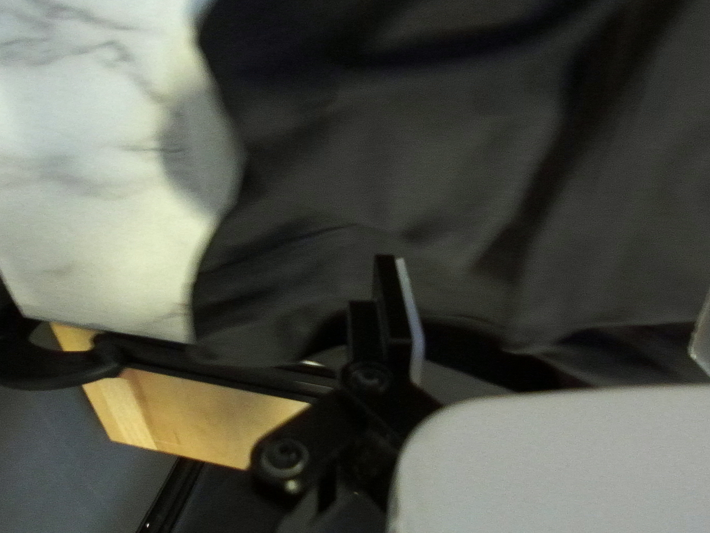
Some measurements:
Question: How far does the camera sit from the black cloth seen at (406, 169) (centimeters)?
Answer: 19.6

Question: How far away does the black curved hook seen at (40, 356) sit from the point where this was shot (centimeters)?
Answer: 34.6

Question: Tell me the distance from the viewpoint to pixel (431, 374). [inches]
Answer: 10.4

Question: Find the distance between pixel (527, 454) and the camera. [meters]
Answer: 0.069

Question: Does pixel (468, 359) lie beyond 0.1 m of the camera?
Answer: yes

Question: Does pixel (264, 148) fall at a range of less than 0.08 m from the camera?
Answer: no

